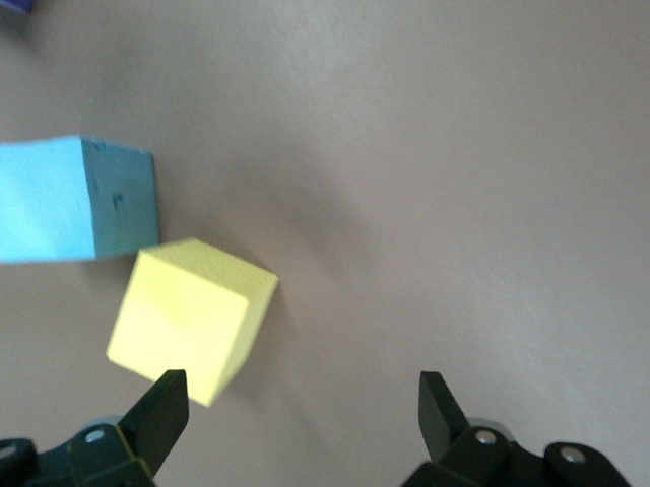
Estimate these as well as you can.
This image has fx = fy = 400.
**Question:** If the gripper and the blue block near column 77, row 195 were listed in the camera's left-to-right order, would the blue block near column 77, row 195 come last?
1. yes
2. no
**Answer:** 2. no

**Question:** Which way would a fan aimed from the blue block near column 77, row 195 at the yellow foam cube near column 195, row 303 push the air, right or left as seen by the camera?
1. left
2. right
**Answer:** 2. right

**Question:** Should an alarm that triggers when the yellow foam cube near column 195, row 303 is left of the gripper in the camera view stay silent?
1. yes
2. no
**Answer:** 2. no

